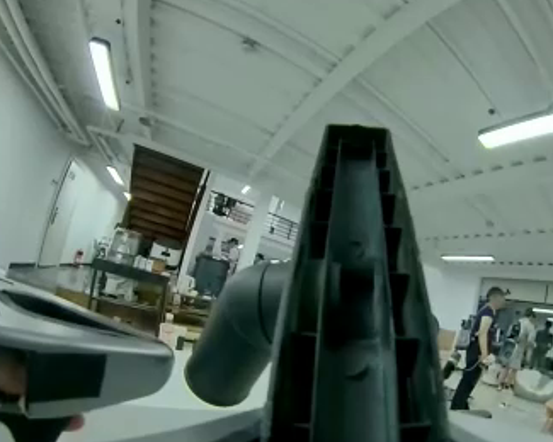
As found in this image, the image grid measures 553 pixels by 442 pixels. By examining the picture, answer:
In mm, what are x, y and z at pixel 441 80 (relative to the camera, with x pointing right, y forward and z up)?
(1174, 1675, 1170)

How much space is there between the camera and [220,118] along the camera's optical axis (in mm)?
3405

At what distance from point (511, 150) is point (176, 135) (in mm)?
4287

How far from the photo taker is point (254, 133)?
352.9cm

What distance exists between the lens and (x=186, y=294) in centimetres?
373.3

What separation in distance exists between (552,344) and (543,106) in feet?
15.765

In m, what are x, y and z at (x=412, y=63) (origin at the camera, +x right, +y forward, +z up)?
(0.920, 1.682, 1.246)

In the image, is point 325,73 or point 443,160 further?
point 443,160

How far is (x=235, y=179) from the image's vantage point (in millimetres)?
4432

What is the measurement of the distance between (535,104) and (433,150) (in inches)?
46.14

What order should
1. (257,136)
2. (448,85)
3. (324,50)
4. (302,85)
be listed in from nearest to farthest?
(448,85)
(324,50)
(302,85)
(257,136)

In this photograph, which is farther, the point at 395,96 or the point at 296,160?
the point at 296,160

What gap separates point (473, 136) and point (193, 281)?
398.4 centimetres

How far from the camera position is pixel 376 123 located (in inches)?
97.48

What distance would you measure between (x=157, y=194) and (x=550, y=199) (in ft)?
19.996

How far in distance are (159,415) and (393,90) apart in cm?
259.9

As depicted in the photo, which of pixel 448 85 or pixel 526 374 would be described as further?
pixel 526 374

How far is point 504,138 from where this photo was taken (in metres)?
1.435

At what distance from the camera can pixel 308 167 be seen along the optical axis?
3.936 meters

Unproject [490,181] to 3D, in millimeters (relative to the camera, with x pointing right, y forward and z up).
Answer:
(2327, 2271, 585)

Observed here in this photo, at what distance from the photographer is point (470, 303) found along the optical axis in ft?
12.650

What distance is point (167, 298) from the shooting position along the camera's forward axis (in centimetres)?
369.6

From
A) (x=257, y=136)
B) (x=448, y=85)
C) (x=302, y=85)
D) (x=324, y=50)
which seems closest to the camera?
(x=448, y=85)
